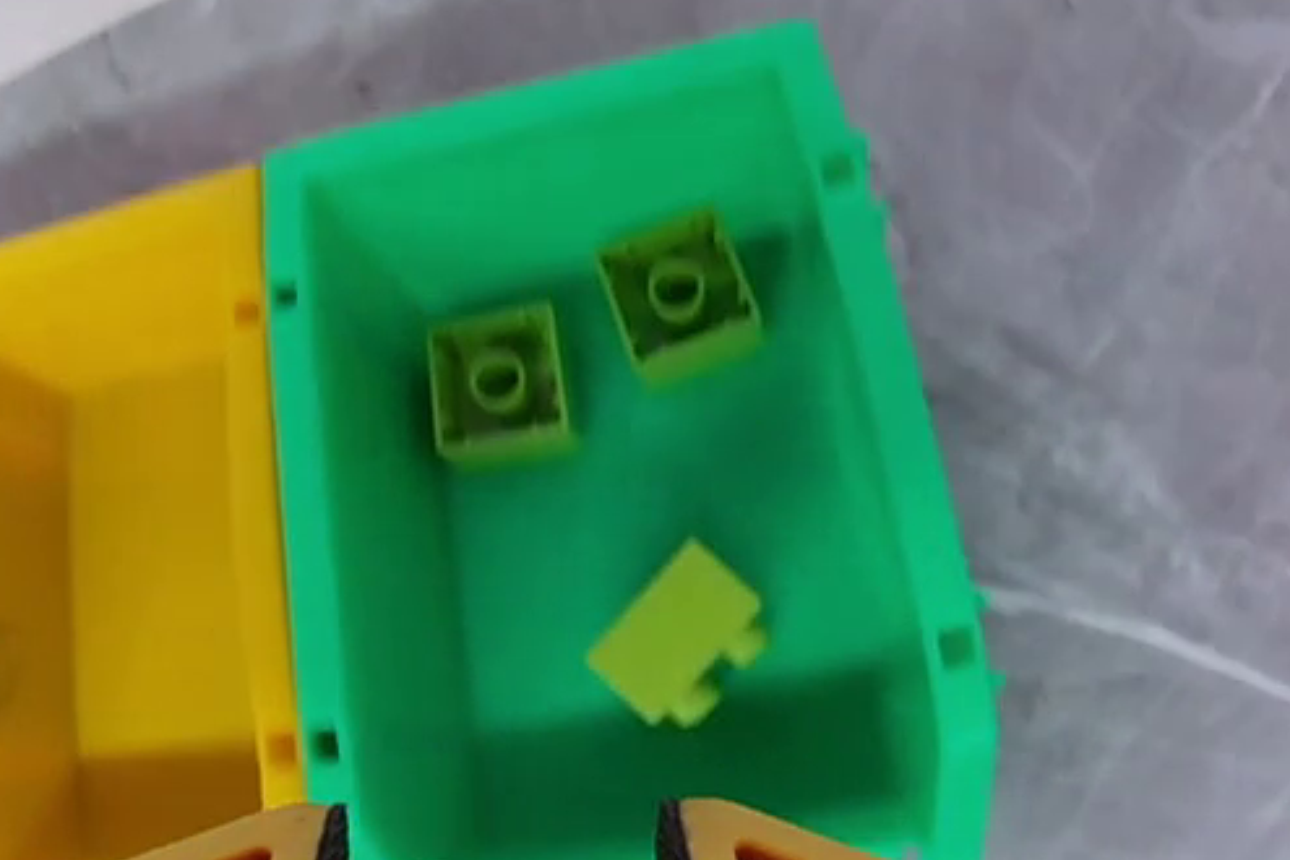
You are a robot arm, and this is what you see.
Which side edge, right or left, would the yellow container @ (76,626) leave the frame through if it took the shortest horizontal path out?
A: left
B: right
A
Is a small leftward camera yaw a good way to centre the yellow container @ (76,626)?
A: yes
B: no
A
